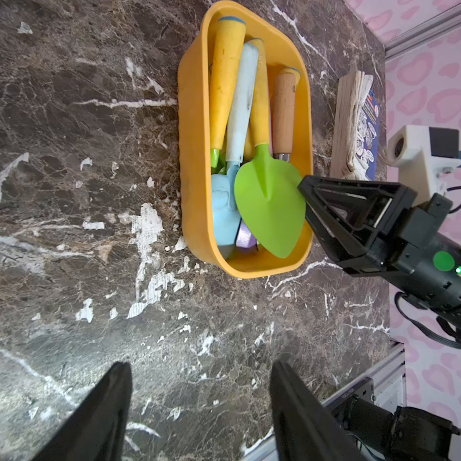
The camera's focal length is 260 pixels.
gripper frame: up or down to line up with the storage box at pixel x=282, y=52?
up

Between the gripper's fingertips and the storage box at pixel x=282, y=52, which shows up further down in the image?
the gripper's fingertips

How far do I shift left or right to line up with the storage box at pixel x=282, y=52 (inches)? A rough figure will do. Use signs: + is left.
-4

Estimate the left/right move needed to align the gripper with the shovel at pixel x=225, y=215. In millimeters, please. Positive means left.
-26

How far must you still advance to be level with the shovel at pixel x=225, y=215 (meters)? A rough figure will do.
0.18

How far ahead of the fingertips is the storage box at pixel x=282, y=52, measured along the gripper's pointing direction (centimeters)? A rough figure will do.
28

